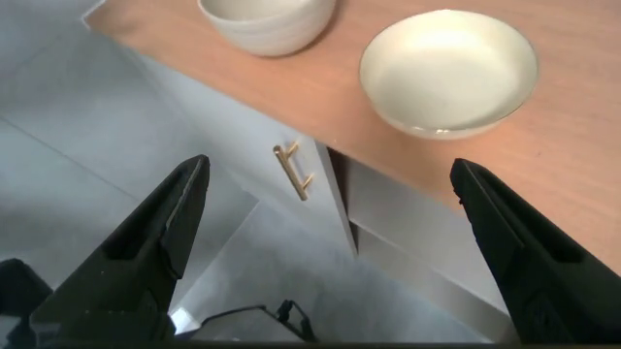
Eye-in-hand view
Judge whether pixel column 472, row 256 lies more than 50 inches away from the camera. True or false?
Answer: False
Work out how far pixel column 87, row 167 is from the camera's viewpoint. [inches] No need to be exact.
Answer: 25 inches
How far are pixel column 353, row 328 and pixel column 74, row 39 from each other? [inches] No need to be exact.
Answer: 37 inches
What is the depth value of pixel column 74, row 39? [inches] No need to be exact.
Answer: 21 inches
